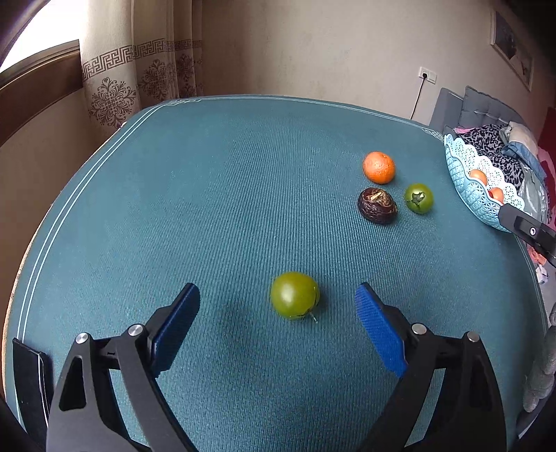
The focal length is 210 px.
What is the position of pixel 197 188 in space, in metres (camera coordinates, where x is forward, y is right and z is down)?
(0.201, -0.078, -0.040)

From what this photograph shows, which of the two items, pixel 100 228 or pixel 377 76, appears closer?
pixel 100 228

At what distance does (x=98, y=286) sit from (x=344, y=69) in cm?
152.2

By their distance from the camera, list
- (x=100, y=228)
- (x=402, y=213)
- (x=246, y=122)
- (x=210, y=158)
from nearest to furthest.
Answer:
1. (x=100, y=228)
2. (x=402, y=213)
3. (x=210, y=158)
4. (x=246, y=122)

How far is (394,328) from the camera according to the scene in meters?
0.07

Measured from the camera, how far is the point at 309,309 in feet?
0.39

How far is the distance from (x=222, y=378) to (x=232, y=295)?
0.186 ft

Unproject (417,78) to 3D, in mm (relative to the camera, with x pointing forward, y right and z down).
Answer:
(997, 1030, -1084)

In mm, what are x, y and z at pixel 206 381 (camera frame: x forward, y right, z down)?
(100, -41, 92)

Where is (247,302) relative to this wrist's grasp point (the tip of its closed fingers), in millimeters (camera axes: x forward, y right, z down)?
(5, -18, 14)

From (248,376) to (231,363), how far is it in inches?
0.51

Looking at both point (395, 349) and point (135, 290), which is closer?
point (395, 349)

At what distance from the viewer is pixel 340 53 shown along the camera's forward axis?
3.126ft

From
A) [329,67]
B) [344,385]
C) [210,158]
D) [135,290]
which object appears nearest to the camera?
[344,385]

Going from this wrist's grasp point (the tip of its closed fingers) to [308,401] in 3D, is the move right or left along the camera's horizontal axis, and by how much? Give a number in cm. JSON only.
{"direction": "right", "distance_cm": 2.0}

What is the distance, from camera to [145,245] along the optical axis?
0.15m

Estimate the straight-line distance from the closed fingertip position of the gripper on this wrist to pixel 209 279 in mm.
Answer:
48

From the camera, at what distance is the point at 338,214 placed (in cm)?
19.4

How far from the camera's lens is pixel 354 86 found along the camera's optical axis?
1124 mm

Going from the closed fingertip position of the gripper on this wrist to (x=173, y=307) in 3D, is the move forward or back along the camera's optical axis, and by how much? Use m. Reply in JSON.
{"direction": "back", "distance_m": 0.047}

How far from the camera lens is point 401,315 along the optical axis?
7.8 centimetres

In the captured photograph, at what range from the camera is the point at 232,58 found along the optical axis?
38.56 inches

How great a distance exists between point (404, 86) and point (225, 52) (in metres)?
1.24

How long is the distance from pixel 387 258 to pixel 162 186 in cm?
22.9

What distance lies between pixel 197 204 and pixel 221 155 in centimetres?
8.4

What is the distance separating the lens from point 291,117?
335mm

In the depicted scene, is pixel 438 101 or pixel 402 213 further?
pixel 438 101
